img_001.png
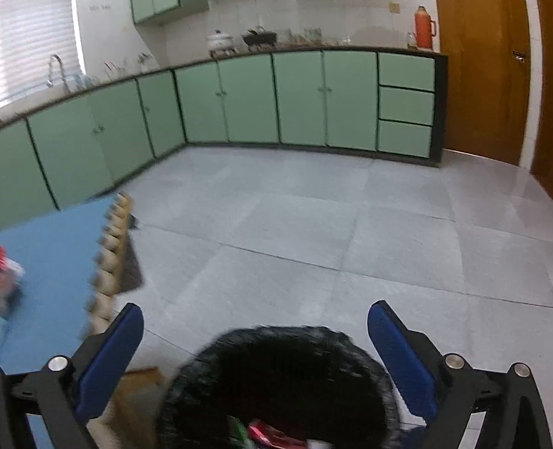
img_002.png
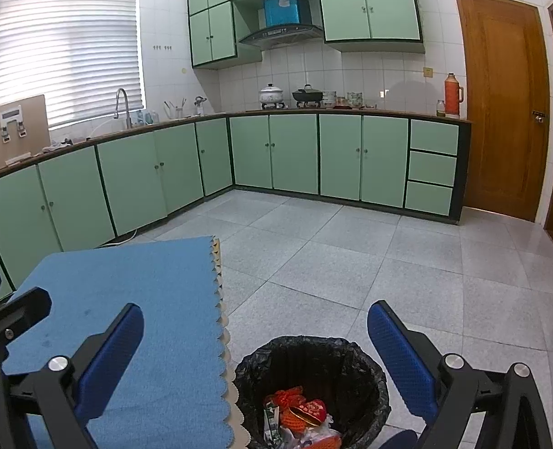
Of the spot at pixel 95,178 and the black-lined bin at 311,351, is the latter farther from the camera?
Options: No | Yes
No

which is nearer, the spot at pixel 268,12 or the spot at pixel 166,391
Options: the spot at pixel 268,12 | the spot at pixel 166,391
the spot at pixel 166,391

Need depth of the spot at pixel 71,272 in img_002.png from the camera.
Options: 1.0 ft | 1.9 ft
1.9 ft

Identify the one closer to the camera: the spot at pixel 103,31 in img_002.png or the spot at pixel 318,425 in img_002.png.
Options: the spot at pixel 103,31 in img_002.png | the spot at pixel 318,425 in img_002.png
the spot at pixel 318,425 in img_002.png

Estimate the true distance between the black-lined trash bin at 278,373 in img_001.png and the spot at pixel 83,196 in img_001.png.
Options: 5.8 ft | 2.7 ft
5.8 ft

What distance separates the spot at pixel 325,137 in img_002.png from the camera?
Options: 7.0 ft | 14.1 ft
7.0 ft

